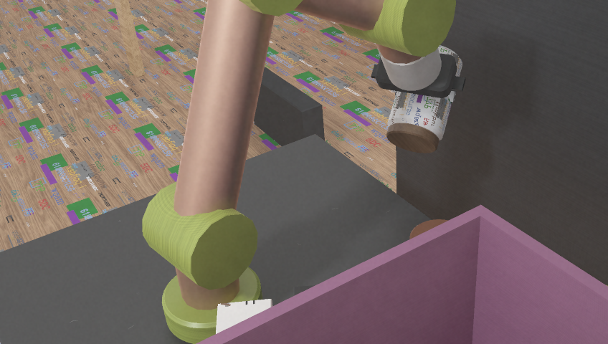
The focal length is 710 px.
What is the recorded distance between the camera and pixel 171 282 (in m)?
0.867

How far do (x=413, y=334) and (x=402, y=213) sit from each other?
14.53 inches

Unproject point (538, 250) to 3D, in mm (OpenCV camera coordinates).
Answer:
(193, 64, 582)

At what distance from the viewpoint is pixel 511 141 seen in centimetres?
106.1

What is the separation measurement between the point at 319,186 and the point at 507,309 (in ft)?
1.568

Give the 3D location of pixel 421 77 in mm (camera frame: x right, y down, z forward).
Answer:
(147, -118, 881)

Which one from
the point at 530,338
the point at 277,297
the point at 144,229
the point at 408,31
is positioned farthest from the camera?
the point at 277,297

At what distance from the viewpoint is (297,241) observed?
0.971m

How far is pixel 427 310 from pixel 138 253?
47.7 cm

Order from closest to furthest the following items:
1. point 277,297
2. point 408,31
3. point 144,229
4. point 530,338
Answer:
point 530,338 < point 408,31 < point 144,229 < point 277,297

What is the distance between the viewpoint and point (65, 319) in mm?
878

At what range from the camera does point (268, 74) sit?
2.572 metres

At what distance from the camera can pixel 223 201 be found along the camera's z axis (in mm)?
764

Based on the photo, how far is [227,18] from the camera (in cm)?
70.0

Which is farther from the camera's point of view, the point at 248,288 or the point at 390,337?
the point at 248,288

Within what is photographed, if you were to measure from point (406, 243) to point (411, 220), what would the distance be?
1.286 ft

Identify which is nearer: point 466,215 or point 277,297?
point 466,215

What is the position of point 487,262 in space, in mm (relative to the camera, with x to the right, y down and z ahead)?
(167, 82, 642)

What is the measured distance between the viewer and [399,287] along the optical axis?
60.9 cm

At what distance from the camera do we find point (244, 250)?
0.792 metres

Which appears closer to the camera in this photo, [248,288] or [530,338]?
[530,338]

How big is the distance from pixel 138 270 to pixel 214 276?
0.213 meters

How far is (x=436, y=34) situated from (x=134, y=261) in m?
0.500
